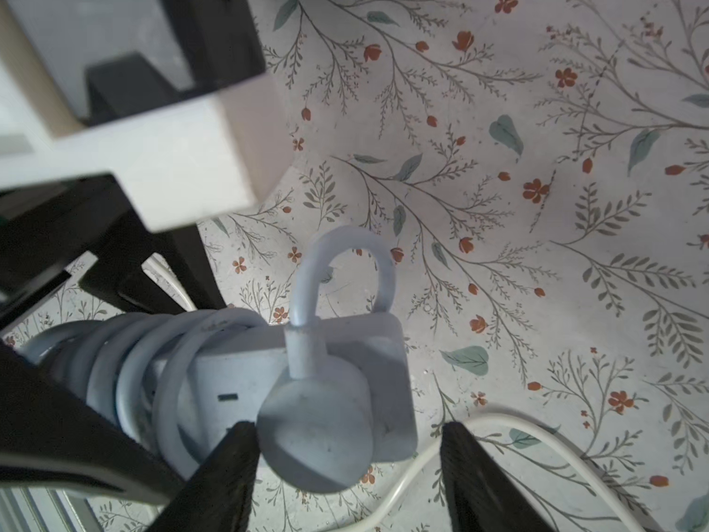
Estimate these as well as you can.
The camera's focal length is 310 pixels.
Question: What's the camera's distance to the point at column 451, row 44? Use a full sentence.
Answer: In camera coordinates, the point at column 451, row 44 has a depth of 25.6 cm.

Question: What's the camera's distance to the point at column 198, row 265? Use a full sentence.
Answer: In camera coordinates, the point at column 198, row 265 has a depth of 13.4 cm.

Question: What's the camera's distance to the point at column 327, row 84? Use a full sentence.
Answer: In camera coordinates, the point at column 327, row 84 has a depth of 28.0 cm.

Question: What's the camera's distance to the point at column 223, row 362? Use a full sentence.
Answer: In camera coordinates, the point at column 223, row 362 has a depth of 10.8 cm.

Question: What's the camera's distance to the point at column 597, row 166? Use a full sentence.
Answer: In camera coordinates, the point at column 597, row 166 has a depth of 22.6 cm.

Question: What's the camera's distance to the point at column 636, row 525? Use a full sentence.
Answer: In camera coordinates, the point at column 636, row 525 has a depth of 19.9 cm.

